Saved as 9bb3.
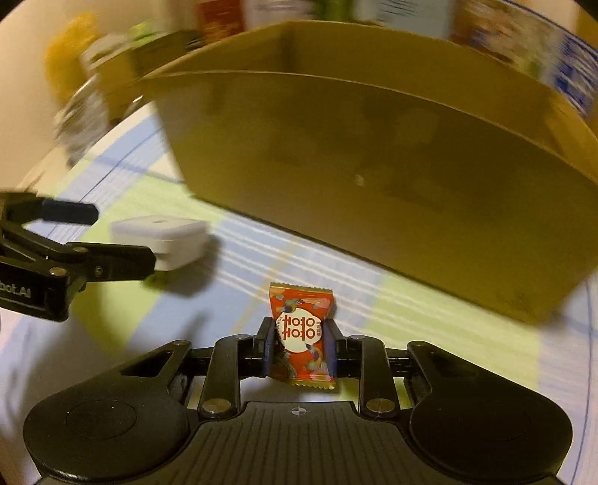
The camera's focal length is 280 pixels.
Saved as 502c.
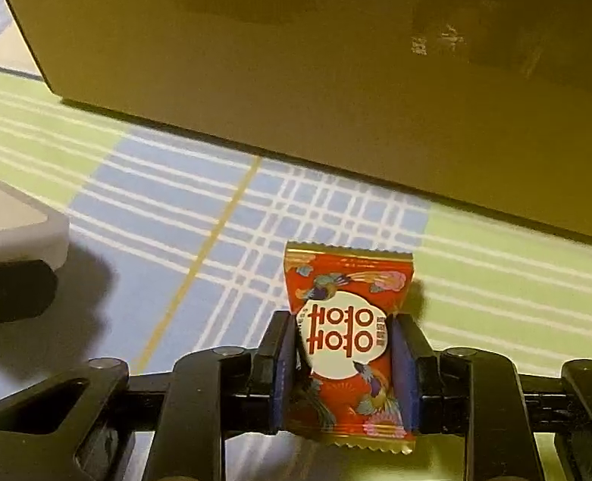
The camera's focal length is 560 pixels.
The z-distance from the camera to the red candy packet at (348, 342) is 5.3 in.
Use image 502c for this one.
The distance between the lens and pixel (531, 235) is 7.7 in.
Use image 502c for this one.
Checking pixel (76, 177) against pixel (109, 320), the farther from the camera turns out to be pixel (76, 177).
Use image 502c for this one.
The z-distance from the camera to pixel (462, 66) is 5.9 in.
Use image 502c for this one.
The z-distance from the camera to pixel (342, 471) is 6.2 in.
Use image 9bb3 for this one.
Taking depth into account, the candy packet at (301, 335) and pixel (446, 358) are 2.8 in apart.
